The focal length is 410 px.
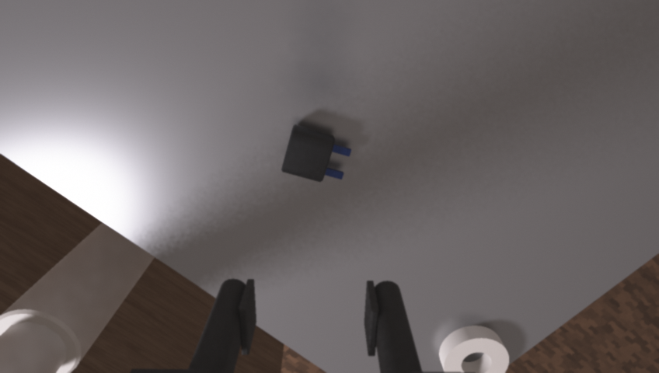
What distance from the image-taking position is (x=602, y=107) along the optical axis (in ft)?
1.18

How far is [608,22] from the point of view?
0.33 meters

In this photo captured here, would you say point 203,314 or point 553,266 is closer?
point 553,266

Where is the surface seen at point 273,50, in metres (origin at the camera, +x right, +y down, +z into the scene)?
(-0.046, -0.111, 0.337)

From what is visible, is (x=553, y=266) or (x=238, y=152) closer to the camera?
(x=238, y=152)

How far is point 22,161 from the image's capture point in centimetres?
36.8

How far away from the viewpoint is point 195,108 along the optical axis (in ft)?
1.16

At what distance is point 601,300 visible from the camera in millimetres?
1273

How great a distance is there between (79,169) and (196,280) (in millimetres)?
149

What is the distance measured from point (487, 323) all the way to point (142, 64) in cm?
41.9

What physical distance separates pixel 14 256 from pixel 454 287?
26.76 inches

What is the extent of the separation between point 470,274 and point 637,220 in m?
0.17

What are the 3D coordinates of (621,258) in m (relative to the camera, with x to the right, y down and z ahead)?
(0.293, 0.072, 0.416)

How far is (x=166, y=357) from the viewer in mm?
730

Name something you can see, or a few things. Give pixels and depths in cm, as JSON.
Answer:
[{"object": "charger", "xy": [312, 154], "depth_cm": 34.4}]

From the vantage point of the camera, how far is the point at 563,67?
0.35 meters

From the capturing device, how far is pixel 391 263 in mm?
413

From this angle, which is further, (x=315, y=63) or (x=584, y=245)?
(x=584, y=245)
